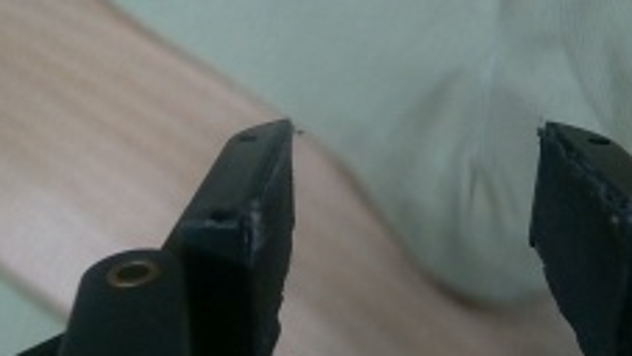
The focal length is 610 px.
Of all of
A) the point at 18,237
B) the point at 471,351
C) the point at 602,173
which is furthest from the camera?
the point at 18,237

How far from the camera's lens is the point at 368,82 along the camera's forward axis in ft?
0.505

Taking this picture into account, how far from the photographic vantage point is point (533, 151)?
0.473 feet

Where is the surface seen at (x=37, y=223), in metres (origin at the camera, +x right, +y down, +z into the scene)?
(-0.070, 0.011, 0.158)

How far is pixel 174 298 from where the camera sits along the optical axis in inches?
2.66

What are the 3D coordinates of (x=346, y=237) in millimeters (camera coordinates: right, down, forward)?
(8, 14, 146)

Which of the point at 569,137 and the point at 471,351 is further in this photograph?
the point at 471,351

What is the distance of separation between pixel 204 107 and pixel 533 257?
9.0 centimetres

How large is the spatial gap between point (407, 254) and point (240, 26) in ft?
0.245

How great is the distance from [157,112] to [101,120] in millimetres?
15

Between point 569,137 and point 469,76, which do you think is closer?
point 569,137

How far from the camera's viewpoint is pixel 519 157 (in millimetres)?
144

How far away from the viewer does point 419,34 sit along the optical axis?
15.5 centimetres

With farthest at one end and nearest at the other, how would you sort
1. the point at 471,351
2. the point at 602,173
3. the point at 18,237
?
the point at 18,237 > the point at 471,351 > the point at 602,173

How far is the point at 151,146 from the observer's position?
0.158 meters

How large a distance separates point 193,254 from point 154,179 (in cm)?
8.6

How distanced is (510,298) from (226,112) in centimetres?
8.3

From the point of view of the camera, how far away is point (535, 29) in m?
0.151

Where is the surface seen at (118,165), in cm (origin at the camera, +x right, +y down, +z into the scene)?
(-5.0, -0.3, 15.8)

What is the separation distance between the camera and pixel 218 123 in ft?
0.514

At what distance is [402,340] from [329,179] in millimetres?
41

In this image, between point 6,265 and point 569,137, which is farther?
point 6,265

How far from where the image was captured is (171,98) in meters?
0.160
